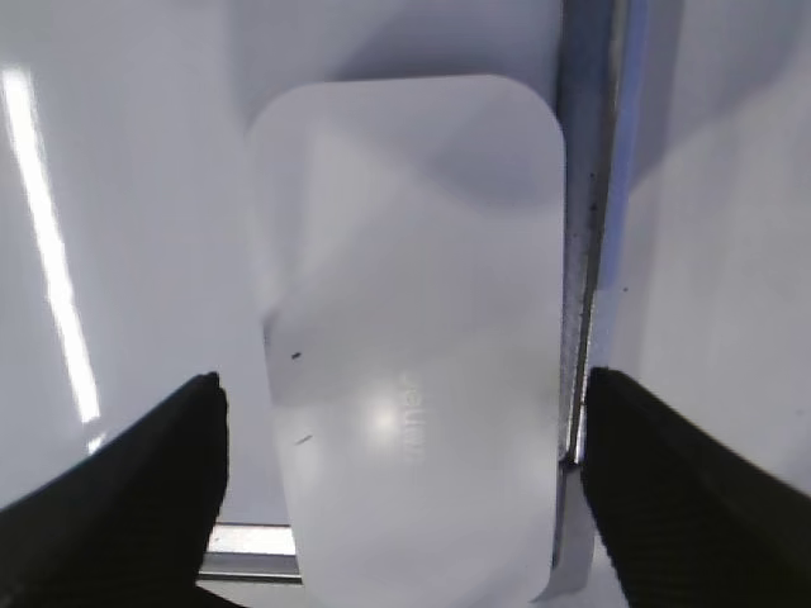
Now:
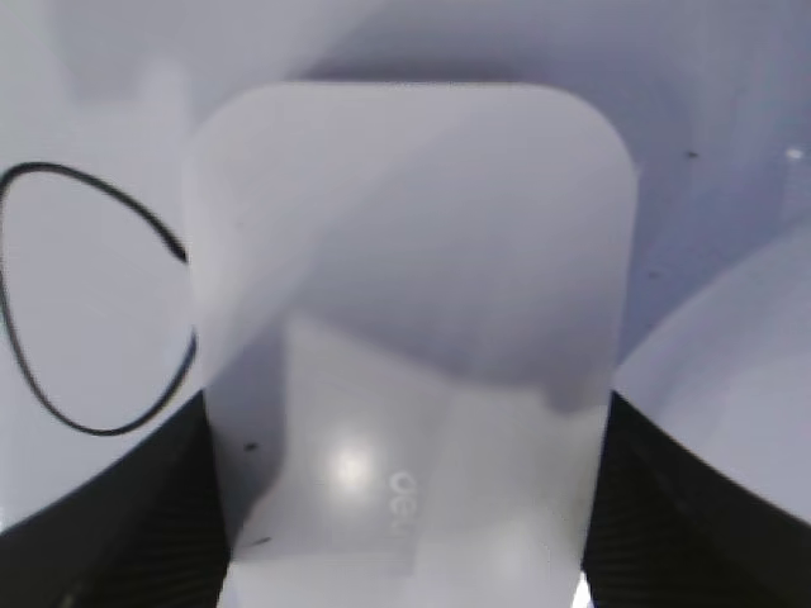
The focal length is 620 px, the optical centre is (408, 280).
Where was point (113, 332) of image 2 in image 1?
out of view
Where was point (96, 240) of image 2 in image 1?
out of view
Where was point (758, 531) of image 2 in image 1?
on the gripper
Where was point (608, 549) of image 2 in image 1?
on the gripper
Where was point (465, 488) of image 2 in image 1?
out of view
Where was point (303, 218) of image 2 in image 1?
out of view
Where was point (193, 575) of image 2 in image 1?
on the gripper
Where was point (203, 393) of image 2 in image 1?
on the gripper
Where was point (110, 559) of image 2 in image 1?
on the gripper
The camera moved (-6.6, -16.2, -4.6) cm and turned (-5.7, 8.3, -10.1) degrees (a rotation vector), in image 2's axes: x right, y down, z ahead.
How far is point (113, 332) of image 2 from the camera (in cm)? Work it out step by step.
Match in image 1: out of view, so can't triangulate
Estimated depth: about 12.8 cm
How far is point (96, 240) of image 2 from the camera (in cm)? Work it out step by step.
Match in image 1: out of view, so can't triangulate
Estimated depth: about 11.8 cm
